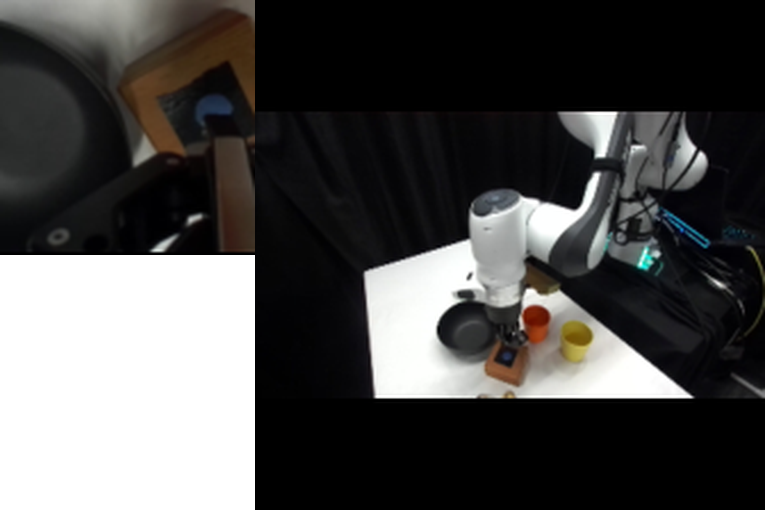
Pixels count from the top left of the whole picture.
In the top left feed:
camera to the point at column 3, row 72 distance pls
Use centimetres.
23.2 centimeters
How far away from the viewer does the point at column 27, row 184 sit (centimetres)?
26.5 centimeters
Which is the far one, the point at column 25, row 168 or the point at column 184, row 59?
the point at column 25, row 168
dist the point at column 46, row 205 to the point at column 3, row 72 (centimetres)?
10.5 centimeters
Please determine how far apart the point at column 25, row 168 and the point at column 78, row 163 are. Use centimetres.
4.2 centimeters
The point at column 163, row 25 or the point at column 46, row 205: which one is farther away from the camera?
the point at column 46, row 205
